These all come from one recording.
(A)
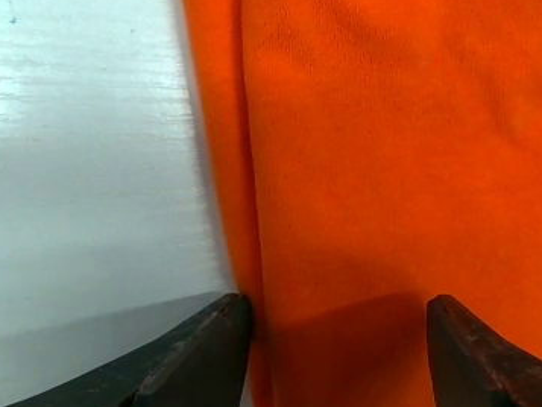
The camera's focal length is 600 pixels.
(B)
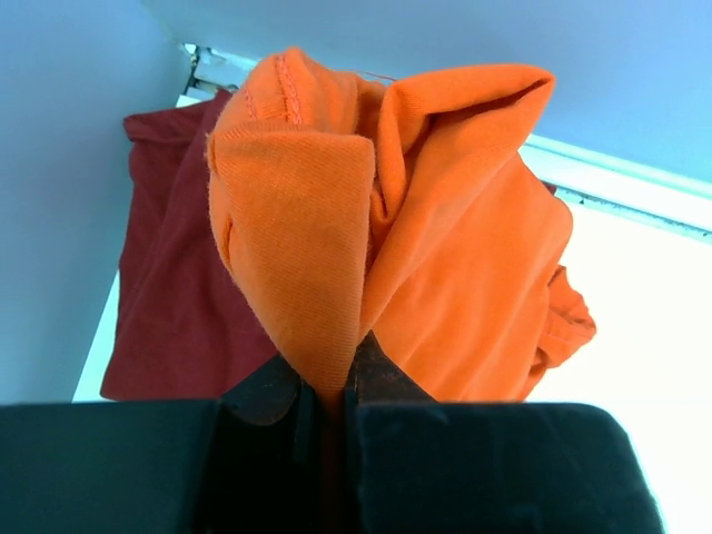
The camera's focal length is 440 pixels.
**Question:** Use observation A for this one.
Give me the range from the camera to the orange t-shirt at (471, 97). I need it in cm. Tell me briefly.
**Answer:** The orange t-shirt at (471, 97) sits about 15.6 centimeters away.

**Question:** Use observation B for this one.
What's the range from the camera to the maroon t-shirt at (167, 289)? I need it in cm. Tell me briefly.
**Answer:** The camera is 29.8 centimeters from the maroon t-shirt at (167, 289).

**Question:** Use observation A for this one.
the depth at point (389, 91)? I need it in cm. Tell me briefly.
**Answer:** Approximately 14.9 centimeters.

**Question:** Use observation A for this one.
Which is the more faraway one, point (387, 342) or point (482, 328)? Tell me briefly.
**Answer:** Point (387, 342), I'd say.

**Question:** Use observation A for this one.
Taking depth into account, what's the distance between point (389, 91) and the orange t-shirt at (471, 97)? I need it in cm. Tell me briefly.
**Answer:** About 2.5 centimeters.

